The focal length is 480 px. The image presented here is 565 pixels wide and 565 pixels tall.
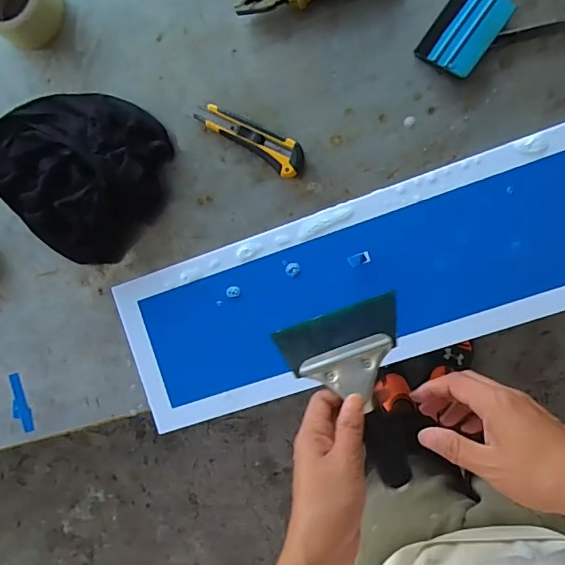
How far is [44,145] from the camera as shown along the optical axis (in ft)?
1.989

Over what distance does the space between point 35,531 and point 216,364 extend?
132.2cm

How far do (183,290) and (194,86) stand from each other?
0.843 feet

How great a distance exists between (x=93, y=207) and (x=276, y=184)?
0.221m

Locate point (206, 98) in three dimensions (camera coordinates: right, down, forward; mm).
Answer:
(-94, -228, 608)

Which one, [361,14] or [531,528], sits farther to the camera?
[361,14]

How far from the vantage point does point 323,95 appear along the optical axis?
1.935 ft

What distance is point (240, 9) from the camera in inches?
23.17

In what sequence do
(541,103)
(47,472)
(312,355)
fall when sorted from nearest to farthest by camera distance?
(312,355)
(541,103)
(47,472)

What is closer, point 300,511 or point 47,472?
point 300,511

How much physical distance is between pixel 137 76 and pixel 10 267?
12.15 inches

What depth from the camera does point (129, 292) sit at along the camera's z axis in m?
0.628

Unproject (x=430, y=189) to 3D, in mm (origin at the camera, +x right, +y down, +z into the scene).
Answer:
(175, -108, 562)

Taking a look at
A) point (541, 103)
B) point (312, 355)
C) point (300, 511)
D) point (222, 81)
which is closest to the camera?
point (300, 511)

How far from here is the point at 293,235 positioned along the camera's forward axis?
0.592 meters

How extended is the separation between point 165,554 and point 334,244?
48.49 inches

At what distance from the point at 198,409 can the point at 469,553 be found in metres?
0.350

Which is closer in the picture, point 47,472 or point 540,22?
point 540,22

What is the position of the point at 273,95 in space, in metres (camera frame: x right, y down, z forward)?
(-0.010, -0.230, 0.600)

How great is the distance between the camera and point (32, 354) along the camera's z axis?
65.8 cm

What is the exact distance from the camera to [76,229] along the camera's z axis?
57.8cm

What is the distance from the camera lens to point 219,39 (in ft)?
2.006

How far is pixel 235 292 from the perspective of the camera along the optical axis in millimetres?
604
